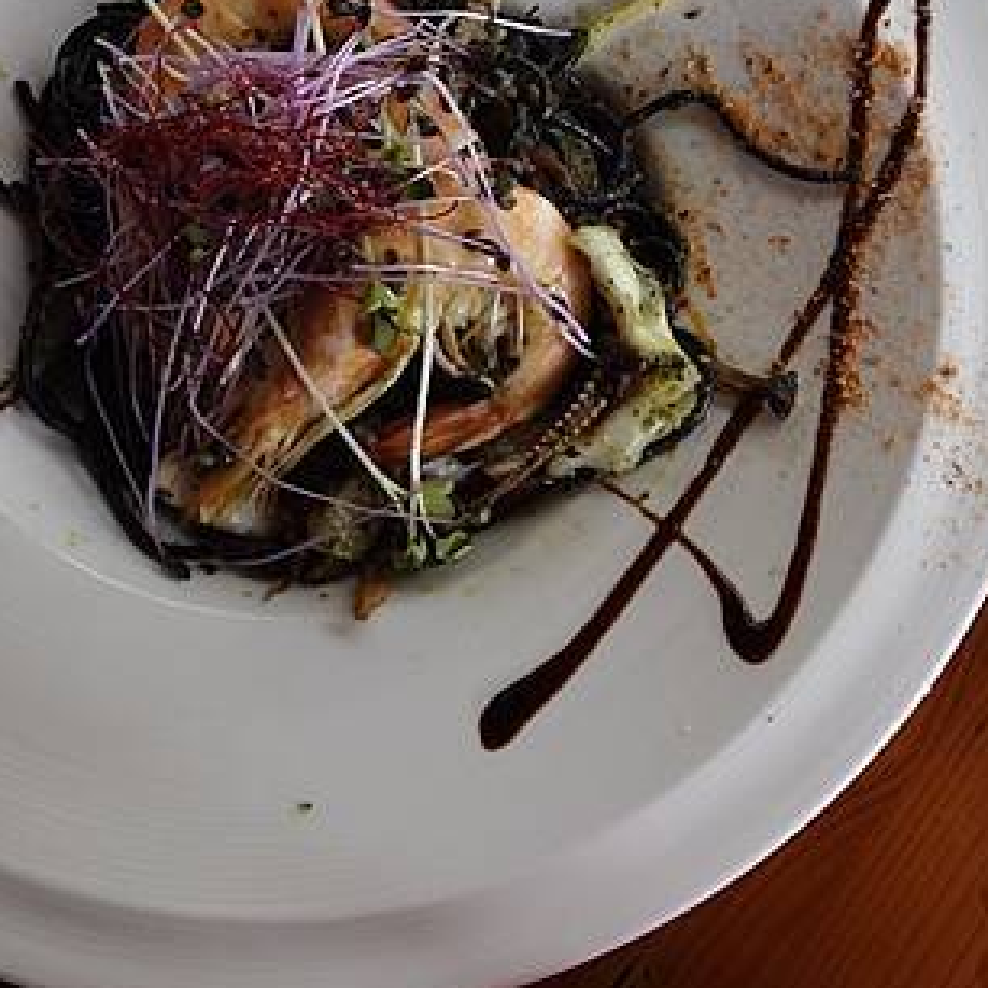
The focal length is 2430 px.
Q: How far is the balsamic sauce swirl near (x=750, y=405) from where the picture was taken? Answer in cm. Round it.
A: 47 cm
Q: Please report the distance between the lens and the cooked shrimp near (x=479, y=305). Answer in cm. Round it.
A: 48 cm
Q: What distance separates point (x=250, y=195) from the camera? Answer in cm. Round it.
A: 49 cm
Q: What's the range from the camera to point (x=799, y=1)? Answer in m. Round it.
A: 0.48 m
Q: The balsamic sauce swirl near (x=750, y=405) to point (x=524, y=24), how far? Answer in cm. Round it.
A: 10 cm
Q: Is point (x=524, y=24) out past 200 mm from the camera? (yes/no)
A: Yes
